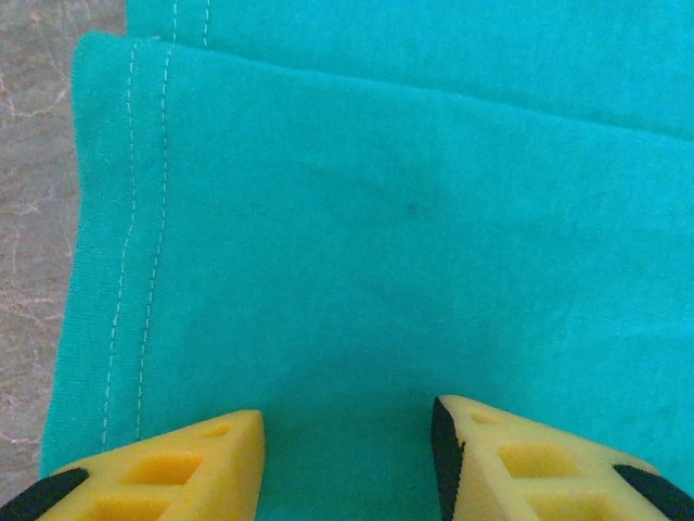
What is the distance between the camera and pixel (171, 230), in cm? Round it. 9 centimetres
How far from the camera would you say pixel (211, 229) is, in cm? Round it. 9 centimetres
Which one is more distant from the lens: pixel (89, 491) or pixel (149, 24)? pixel (149, 24)
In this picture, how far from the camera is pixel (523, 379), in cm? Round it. 10 centimetres
